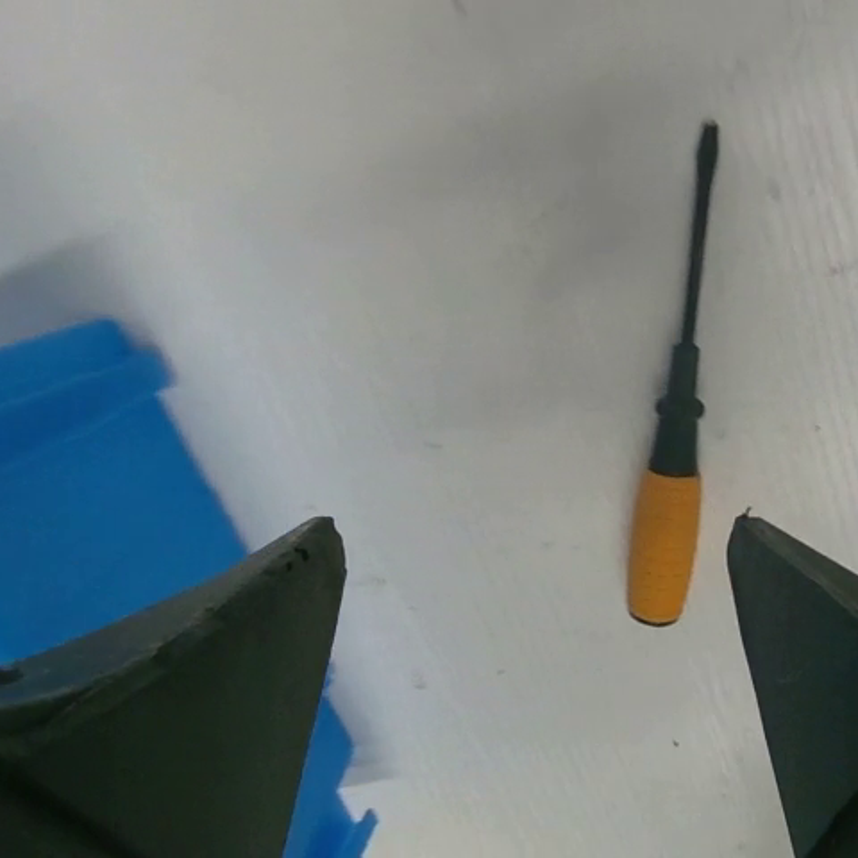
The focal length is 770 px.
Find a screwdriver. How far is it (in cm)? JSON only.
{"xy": [667, 513], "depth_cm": 25.3}
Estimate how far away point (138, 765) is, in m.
0.073
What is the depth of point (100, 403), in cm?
25.1
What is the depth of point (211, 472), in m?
0.299
